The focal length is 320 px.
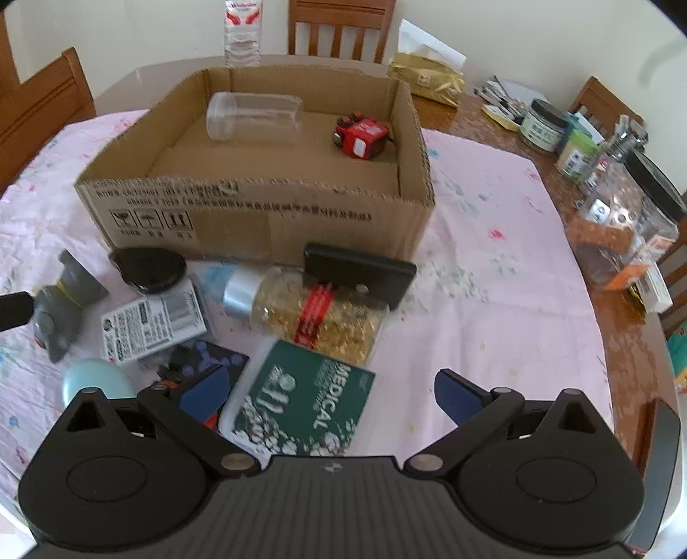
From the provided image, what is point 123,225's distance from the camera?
201 millimetres

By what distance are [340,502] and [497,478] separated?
3.0cm

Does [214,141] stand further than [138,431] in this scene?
Yes

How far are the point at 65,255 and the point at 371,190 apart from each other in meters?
0.260

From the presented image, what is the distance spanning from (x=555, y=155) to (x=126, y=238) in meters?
0.620

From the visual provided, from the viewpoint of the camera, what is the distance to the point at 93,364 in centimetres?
15.2

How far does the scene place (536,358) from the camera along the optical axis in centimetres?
21.3

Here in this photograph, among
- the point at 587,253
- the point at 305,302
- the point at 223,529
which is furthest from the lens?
the point at 587,253

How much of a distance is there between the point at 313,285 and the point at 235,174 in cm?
15.8

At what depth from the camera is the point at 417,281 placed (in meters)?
0.240

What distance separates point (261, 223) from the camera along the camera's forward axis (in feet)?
0.638

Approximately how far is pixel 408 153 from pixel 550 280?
0.593 feet

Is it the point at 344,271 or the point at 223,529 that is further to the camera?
the point at 344,271

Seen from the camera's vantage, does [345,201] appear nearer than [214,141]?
Yes

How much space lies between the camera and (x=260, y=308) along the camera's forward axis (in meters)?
0.178

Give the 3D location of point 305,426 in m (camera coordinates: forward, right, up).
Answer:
(0.140, -0.012, -0.061)

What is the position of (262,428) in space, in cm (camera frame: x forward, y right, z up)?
(13.8, -3.3, -6.2)

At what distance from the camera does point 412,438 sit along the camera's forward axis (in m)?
0.177

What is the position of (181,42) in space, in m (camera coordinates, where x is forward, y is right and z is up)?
(0.923, -0.639, 1.069)

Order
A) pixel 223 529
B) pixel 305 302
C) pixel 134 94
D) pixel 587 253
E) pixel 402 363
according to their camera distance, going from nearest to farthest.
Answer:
pixel 223 529 < pixel 305 302 < pixel 402 363 < pixel 587 253 < pixel 134 94

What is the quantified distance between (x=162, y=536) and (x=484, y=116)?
61.8 cm

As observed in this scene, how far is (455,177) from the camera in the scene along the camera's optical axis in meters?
0.323

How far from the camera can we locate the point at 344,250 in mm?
187
